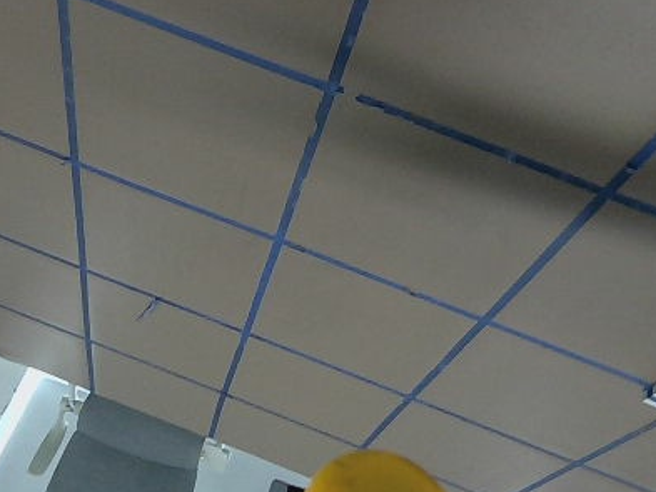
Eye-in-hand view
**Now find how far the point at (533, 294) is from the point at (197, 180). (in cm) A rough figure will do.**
36 cm

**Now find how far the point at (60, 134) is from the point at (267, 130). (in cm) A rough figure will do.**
24 cm

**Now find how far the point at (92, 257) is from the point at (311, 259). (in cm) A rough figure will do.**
32 cm

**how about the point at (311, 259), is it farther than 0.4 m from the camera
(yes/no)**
yes

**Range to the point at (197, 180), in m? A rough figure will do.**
0.80 m

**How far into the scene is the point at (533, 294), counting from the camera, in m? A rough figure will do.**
0.80 m

